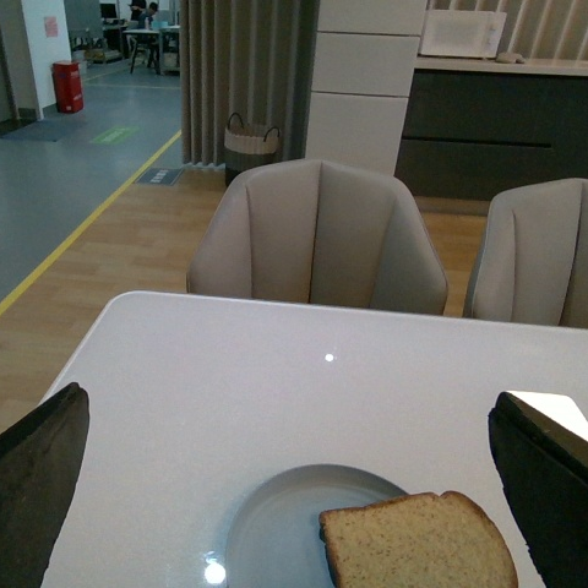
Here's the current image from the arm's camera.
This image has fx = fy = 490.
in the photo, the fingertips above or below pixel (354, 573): Above.
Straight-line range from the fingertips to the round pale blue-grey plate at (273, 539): 396 millimetres.
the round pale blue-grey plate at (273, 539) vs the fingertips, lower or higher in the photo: Lower.
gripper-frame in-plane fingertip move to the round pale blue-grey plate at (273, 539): Right: 20 millimetres, then down: 342 millimetres.
